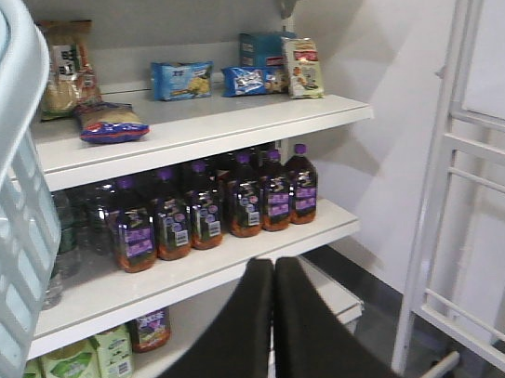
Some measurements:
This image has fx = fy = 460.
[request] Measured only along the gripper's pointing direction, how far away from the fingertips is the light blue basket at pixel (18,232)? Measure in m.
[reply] Approx. 0.095 m
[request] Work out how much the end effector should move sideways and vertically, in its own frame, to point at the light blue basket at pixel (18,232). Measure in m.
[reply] 0.122 m to the left and 0.032 m down
